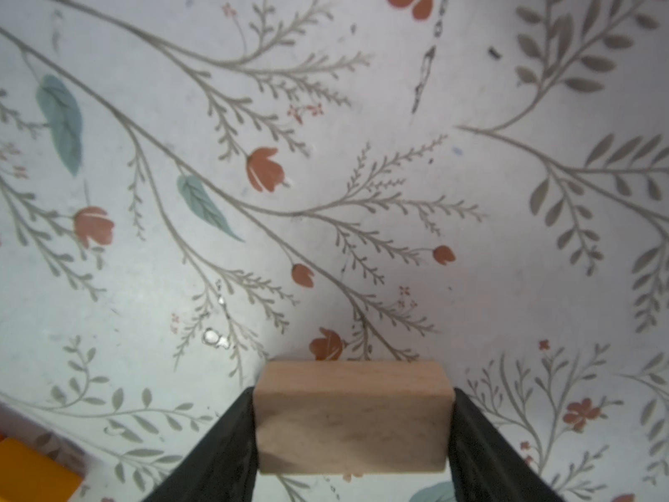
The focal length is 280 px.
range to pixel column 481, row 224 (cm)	8.2
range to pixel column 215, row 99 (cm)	7.7
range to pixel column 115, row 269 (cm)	9.1
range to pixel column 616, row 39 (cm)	6.9
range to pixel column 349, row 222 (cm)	8.4
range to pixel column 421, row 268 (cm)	8.7
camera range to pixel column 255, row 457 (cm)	9.0
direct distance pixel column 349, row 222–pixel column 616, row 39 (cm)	8.6
